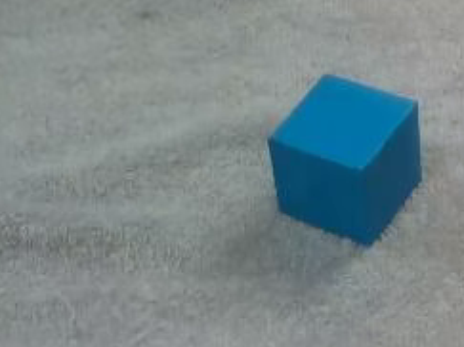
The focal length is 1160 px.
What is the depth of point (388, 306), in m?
0.410
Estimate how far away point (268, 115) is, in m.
0.488
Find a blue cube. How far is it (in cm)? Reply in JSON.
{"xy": [344, 157], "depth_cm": 40.8}
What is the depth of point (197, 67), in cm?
51.9
